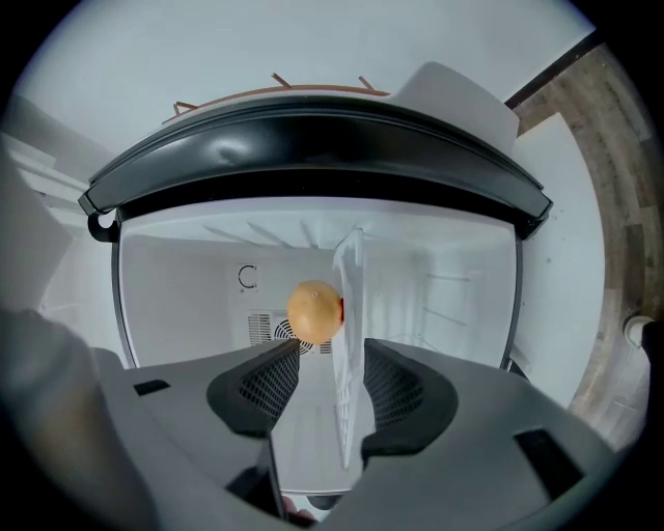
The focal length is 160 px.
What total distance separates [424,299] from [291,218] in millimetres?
275

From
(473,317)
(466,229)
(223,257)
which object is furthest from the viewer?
(223,257)

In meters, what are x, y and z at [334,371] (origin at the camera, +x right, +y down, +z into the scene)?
(0.007, 0.232, 0.294)

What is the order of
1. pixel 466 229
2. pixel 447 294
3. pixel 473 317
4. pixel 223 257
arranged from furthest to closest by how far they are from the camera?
pixel 223 257, pixel 447 294, pixel 473 317, pixel 466 229

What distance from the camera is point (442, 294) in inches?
8.69

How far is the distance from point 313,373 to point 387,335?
0.18 meters

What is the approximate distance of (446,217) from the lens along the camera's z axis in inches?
3.89

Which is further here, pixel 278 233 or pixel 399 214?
pixel 278 233

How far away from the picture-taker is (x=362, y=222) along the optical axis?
0.12 m

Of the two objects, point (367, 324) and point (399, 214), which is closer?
point (399, 214)

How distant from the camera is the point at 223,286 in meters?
0.27

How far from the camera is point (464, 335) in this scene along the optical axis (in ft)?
0.56

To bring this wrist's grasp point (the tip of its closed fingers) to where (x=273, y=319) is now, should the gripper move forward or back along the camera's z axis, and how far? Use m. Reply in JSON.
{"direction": "forward", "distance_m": 0.182}

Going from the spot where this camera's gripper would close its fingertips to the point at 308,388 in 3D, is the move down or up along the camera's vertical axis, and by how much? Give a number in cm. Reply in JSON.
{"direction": "down", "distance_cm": 23.0}

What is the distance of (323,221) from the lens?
0.381 ft

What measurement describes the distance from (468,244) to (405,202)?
0.14m

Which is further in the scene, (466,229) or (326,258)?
(326,258)

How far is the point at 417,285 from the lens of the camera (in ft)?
0.93

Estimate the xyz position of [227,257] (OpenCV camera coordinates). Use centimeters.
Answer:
(-20.0, -1.0, 27.0)

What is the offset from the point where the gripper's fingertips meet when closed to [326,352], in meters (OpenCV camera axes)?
(-0.004, 0.132, 0.191)

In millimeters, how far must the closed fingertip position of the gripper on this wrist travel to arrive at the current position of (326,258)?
199

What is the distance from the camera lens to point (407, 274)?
29.2 centimetres

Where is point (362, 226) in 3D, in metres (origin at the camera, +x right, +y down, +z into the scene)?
(0.028, -0.033, 0.137)

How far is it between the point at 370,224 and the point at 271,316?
259 millimetres

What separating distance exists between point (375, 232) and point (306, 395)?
0.37m

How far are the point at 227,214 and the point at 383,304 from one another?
0.29 meters

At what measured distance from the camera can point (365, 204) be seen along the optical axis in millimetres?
94
